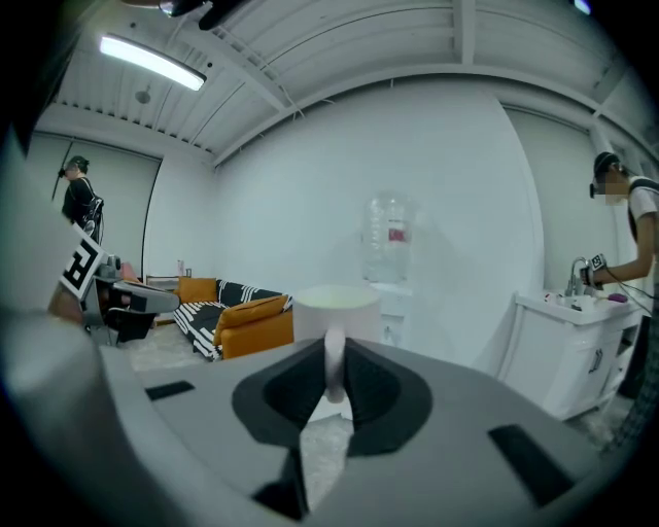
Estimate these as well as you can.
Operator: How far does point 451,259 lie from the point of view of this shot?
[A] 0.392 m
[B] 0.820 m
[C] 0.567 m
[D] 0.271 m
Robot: [B] 0.820 m
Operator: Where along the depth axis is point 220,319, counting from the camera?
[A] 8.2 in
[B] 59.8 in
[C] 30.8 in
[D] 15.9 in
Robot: [C] 30.8 in
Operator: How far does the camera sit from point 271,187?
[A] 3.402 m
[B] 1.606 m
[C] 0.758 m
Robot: [B] 1.606 m
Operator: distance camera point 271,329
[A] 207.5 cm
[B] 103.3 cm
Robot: [B] 103.3 cm
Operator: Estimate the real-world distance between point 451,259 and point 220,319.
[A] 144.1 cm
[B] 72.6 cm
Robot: [A] 144.1 cm
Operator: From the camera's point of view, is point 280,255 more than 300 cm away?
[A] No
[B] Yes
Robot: [A] No
